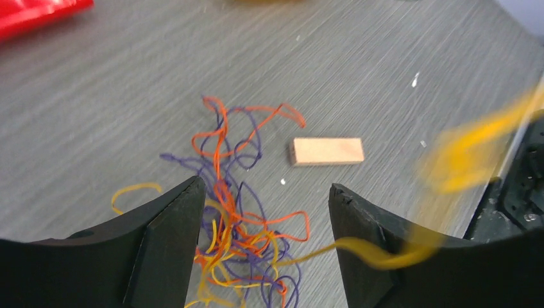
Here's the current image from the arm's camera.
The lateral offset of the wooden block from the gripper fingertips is 2 inches to the right.
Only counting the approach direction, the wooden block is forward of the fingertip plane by 4 inches.
